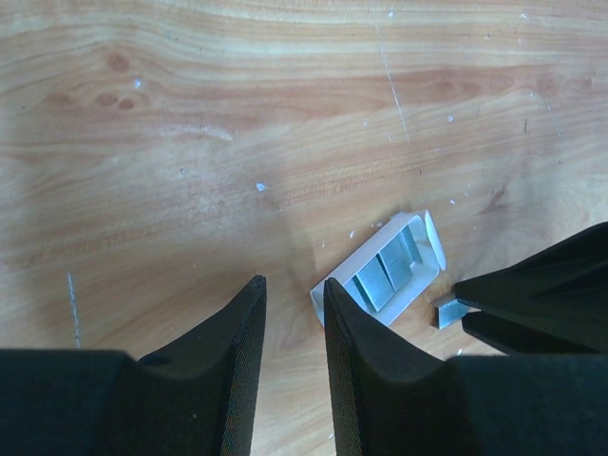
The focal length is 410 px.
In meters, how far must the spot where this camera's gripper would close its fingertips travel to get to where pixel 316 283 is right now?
0.020

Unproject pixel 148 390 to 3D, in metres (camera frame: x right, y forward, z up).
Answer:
(-0.016, 0.042, -0.017)

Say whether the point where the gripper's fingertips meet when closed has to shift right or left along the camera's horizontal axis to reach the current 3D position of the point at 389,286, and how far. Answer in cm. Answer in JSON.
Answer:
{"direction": "right", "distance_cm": 4.1}

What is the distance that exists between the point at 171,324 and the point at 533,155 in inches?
8.58

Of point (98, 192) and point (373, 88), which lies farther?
point (373, 88)

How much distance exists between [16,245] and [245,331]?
2.72 inches

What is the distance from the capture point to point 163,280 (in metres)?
0.132

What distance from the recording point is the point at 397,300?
0.180 metres

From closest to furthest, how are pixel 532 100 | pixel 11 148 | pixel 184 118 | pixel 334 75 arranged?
pixel 11 148, pixel 184 118, pixel 334 75, pixel 532 100

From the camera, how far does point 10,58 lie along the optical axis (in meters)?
0.101

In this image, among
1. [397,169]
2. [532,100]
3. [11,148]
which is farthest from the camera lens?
[532,100]

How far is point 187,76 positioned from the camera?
0.414 feet

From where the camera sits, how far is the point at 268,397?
0.163 metres

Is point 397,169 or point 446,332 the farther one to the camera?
point 446,332

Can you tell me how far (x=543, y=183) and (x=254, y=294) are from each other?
213 mm

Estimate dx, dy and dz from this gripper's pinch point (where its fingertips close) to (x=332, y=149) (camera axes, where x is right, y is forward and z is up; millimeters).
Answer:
(15, 11, 50)

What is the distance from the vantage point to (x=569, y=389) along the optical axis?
0.033m

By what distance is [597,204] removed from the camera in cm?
29.5

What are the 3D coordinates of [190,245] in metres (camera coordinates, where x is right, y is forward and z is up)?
(-0.038, 0.135, -0.006)

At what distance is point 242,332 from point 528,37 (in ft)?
0.728

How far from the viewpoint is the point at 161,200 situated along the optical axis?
128mm

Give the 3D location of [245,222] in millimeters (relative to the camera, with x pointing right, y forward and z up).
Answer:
(-21, 145, 2)

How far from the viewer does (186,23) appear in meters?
0.123

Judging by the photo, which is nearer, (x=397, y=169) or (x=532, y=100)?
(x=397, y=169)

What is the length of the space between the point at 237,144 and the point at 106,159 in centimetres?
4.1

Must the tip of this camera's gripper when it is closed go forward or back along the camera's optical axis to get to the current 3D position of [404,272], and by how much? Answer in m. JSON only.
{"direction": "forward", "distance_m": 0.033}
